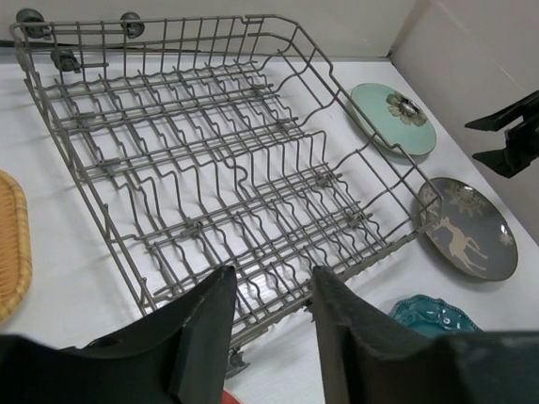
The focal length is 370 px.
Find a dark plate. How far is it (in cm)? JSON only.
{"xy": [473, 235], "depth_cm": 65.5}
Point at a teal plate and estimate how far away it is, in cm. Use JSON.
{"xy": [393, 113], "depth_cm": 77.2}
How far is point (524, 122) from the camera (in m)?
0.58
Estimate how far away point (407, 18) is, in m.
0.86
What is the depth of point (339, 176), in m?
0.61
